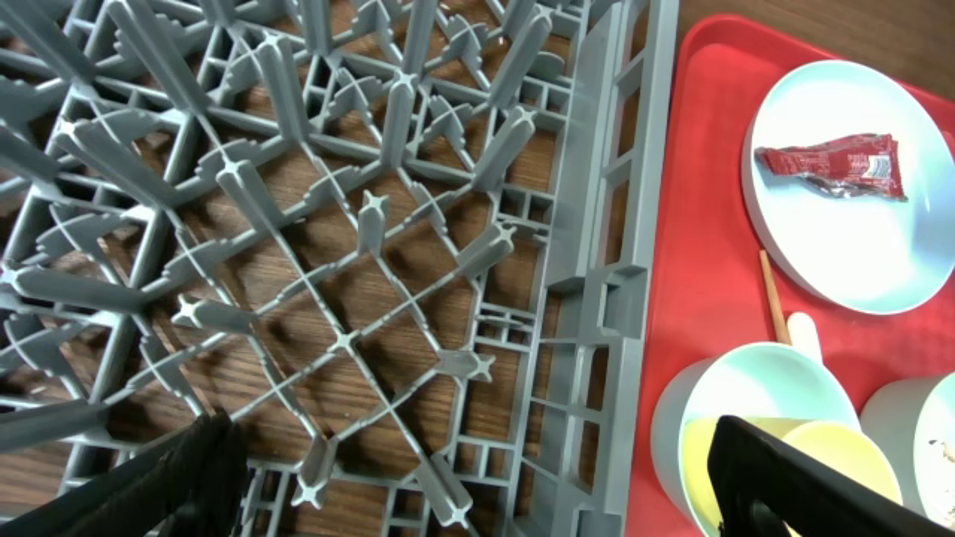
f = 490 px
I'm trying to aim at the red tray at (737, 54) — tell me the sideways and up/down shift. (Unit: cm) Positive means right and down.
[19.1, -5.9]
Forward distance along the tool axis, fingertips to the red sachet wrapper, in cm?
26.7
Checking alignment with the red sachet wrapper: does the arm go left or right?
right
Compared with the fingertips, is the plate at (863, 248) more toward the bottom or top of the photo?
top
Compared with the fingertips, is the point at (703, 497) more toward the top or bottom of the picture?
bottom
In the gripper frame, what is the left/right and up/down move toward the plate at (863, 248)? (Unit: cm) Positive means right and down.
[27.9, 6.7]
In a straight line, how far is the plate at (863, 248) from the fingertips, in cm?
38.0
